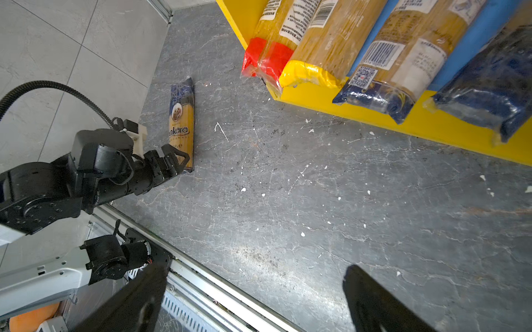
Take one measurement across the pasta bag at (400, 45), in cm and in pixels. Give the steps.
Physical span: about 7.4 cm
Edge pixels: (379, 31), (438, 70)
Span in the image = sqrt((438 - 379)^2 + (70 - 31)^2) = 71 px
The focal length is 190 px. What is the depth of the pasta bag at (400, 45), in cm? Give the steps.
Distance = focal length * physical span / span in the image = 190 * 7.4 / 71 = 19.8 cm
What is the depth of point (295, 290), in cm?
35.8
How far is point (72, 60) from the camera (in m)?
0.548
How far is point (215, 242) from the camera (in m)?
0.447
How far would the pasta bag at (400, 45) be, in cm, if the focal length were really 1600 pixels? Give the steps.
Distance = focal length * physical span / span in the image = 1600 * 7.4 / 71 = 166.8 cm
